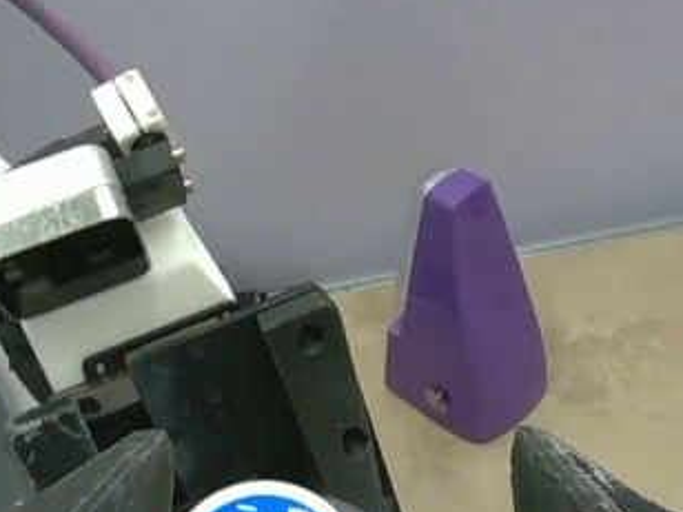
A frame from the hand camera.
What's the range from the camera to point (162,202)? about 24.2 cm
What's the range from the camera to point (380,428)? about 68.0 cm
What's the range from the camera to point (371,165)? about 80.7 cm
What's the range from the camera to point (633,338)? about 70.8 cm
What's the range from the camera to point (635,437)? about 62.9 cm
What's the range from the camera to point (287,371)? about 24.3 cm
